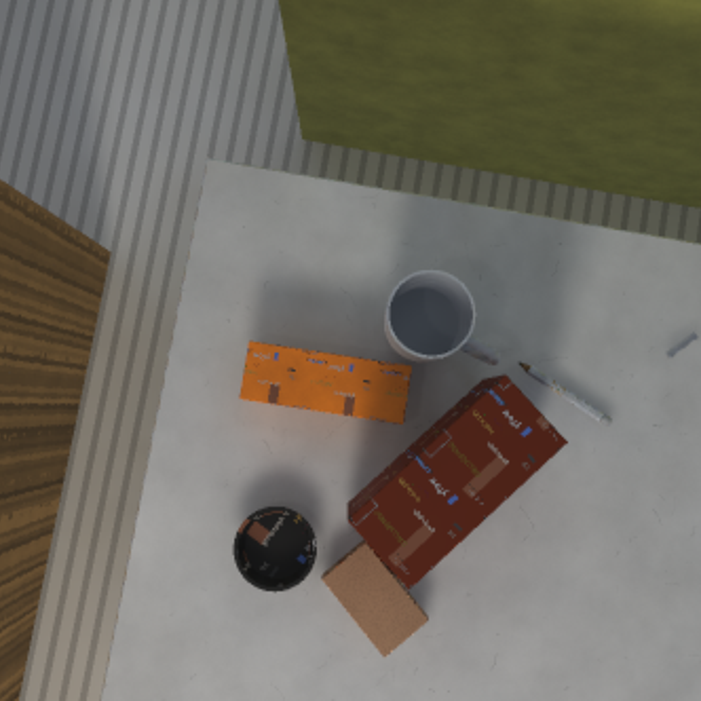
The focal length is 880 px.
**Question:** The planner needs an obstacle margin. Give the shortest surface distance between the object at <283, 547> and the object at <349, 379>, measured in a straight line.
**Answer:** 92 millimeters.

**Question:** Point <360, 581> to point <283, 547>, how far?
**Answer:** 79 millimeters.

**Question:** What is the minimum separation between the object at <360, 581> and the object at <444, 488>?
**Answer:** 9 millimeters.

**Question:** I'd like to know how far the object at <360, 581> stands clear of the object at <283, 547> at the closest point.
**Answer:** 12 millimeters.

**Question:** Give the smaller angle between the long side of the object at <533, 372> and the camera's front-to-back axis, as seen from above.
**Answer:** 58°.

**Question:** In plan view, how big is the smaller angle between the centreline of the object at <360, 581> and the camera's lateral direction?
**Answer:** 51°.

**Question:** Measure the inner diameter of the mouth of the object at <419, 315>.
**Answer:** 72 millimeters.

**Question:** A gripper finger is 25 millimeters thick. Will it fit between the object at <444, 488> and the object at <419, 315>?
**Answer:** No.

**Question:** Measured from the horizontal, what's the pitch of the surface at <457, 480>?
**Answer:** 0°.

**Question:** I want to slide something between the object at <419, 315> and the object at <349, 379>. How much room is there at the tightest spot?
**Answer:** 7 millimeters.

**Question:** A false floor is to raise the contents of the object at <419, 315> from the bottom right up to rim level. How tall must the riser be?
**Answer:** 89 millimeters.

